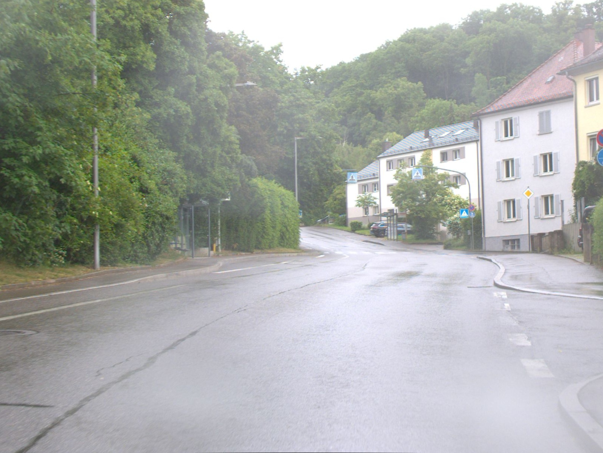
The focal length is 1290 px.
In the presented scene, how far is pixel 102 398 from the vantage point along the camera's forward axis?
1046cm

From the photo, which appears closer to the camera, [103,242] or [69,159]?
[69,159]

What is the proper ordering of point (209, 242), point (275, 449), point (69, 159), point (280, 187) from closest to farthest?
point (275, 449), point (69, 159), point (209, 242), point (280, 187)

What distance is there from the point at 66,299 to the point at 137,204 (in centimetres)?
1115

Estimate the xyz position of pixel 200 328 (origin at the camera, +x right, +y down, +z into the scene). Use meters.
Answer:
(-1.27, 1.28, 16.32)

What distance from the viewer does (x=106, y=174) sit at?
3217 centimetres

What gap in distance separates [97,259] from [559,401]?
23174 millimetres

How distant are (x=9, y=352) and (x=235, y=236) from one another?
1941 inches

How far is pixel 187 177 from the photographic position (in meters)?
38.8

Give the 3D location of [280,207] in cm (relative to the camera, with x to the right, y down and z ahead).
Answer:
(-127, -115, 7685)

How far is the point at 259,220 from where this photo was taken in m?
68.9

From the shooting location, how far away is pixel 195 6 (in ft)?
141

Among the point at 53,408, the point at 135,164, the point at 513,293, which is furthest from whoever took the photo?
the point at 135,164

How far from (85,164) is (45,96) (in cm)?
186

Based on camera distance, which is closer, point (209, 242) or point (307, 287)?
point (307, 287)

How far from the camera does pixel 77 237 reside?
3150 cm

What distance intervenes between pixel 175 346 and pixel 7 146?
14.1 metres

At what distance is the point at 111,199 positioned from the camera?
3191 cm

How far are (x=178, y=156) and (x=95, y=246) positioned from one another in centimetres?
705

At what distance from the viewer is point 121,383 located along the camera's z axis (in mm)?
11084

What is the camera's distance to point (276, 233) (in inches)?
2956

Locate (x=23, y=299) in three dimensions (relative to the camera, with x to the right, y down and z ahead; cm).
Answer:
(-476, 125, 2211)
